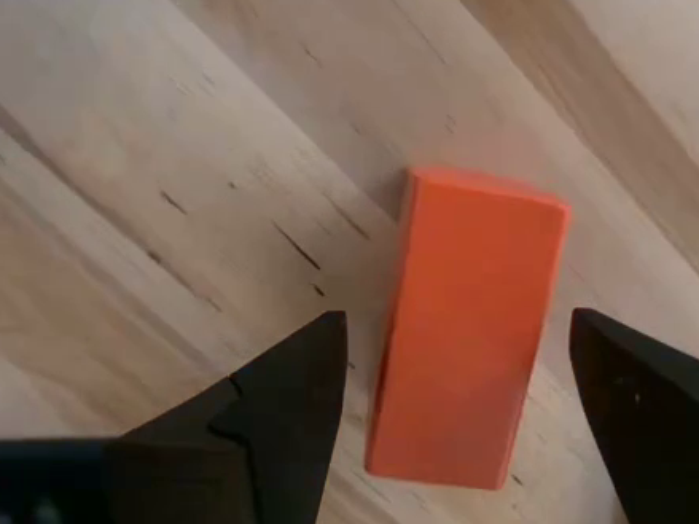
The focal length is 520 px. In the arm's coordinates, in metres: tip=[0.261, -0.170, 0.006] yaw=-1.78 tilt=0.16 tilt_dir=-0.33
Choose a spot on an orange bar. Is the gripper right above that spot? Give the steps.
Orange bar: at (465, 324)
Spot straight below the gripper: (465, 329)
Offset right in the image ≈ -0.001 m
Offset up in the image ≈ 0.007 m
Image right, in the arm's axes = (cos(yaw), sin(yaw)) = (cos(-1.78), sin(-1.78)) = (-0.208, -0.978)
Image up, in the arm's axes = (-sin(yaw), cos(yaw)) = (0.978, -0.208)
Move = offset right × image right + offset up × image up = -0.001 × (-0.208, -0.978) + 0.007 × (0.978, -0.208) = (0.007, 0.000) m
Target = tip + move = (0.261, -0.170) + (0.007, 0.000) = (0.268, -0.170) m
Length of the move = √(0.007² + 0.000²) = 0.007 m
Lined up (within 0.02 m)? 0.007 < 0.02, so yes
